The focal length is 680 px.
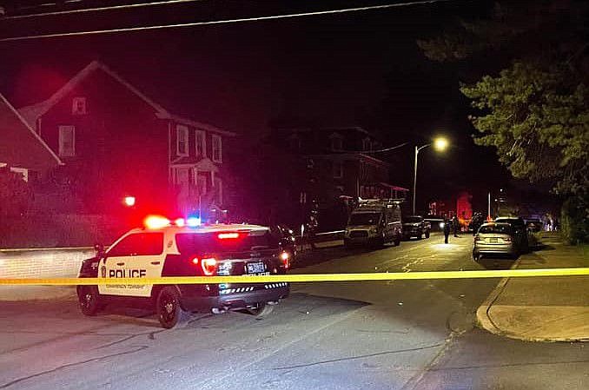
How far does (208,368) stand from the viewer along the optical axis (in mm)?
8055

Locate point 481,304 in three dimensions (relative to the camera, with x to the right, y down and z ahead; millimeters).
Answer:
(3642, 2129, 13258)

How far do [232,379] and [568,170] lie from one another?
12.0 metres

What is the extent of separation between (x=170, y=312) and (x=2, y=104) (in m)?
17.7

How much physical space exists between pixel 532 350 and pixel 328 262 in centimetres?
1594

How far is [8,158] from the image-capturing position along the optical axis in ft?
76.3

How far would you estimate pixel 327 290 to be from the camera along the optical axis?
15.8m

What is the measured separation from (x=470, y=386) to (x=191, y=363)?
3.34m

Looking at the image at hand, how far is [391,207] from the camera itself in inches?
1449

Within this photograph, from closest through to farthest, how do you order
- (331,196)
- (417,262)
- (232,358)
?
(232,358)
(417,262)
(331,196)

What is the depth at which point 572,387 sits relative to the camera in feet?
22.8

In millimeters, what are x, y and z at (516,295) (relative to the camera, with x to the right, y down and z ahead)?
(4430, 2011, 13602)

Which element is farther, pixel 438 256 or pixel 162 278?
pixel 438 256

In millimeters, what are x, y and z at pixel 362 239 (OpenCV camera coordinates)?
(3340, 2170, 33375)

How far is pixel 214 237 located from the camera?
10977mm

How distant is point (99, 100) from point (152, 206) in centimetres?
761

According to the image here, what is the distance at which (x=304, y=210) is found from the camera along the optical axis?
40531 mm

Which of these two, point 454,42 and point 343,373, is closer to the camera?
point 343,373

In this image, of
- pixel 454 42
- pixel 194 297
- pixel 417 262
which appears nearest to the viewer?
pixel 194 297

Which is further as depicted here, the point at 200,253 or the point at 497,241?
the point at 497,241

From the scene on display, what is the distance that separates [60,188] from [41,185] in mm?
817

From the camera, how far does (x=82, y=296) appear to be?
12469 millimetres

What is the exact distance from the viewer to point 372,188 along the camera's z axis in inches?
2726
